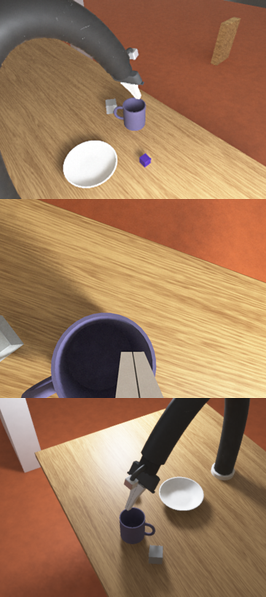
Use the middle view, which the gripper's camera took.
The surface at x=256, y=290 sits 0.316 m from the camera.
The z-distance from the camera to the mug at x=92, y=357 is 0.250 m.
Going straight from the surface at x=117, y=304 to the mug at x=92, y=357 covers 0.072 m.
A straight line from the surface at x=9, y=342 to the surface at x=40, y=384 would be 0.051 m long.
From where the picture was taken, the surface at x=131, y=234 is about 0.294 m away.
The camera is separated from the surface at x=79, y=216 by 0.283 m.
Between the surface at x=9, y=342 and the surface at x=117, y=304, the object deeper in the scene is the surface at x=117, y=304.
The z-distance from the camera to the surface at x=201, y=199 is 1.115 m.
